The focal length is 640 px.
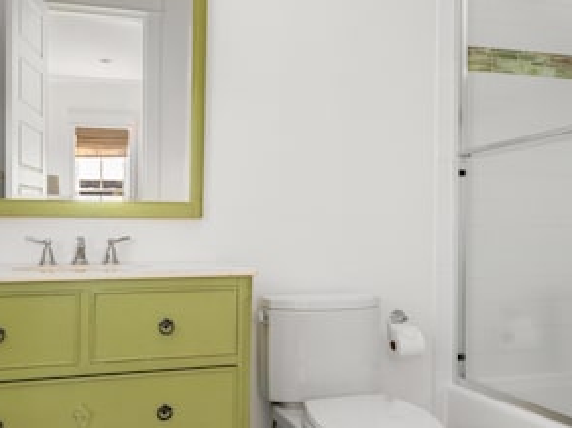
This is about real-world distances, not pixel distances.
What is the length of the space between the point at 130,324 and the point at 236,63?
1040 millimetres

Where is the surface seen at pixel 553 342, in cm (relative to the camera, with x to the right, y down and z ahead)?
(98, 48, 241)

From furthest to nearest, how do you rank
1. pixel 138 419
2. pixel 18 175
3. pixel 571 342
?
pixel 571 342 → pixel 18 175 → pixel 138 419

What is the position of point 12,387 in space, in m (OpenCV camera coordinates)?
(-0.67, 0.42, 1.50)

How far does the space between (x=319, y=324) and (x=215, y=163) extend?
651 millimetres

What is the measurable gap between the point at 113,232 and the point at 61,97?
0.46 m

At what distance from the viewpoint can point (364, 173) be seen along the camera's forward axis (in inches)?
94.4

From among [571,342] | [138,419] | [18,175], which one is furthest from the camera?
[571,342]

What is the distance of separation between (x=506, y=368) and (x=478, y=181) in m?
0.70

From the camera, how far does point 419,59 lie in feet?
8.19

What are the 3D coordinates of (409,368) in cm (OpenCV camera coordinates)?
(47, 59, 245)

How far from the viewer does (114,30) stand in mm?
2066

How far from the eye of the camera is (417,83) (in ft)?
8.17

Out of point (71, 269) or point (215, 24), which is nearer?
point (71, 269)

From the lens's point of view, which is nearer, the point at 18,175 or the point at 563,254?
the point at 18,175

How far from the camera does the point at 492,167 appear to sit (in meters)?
2.47

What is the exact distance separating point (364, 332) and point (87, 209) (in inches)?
39.2

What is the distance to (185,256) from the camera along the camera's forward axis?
2135mm

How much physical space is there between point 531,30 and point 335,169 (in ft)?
3.08

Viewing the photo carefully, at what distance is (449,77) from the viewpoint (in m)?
2.53

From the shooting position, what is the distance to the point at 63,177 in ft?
6.55

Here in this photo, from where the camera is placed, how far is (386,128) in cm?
243

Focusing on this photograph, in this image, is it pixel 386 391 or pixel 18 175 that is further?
pixel 386 391
